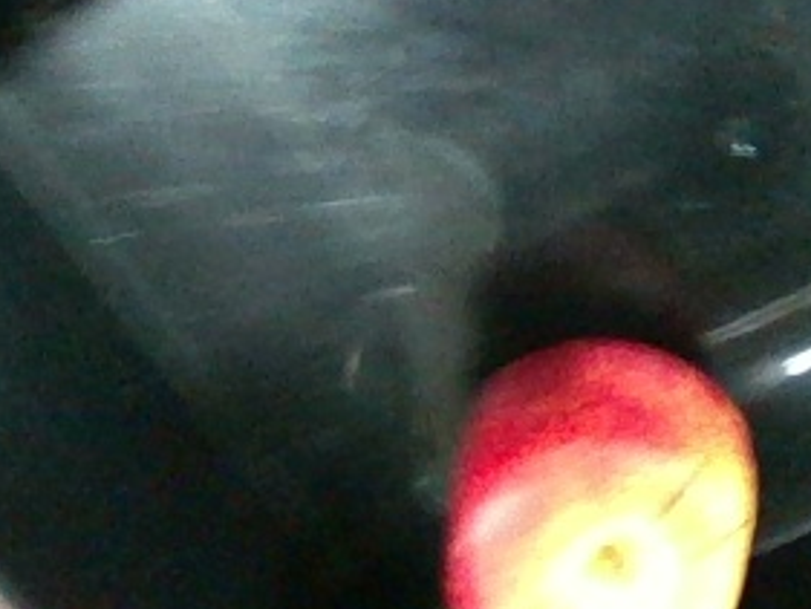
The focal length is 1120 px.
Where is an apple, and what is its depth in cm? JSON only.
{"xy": [598, 515], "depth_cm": 23.0}
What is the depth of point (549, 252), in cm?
27.2
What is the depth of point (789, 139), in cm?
25.9
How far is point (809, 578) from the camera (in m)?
0.29
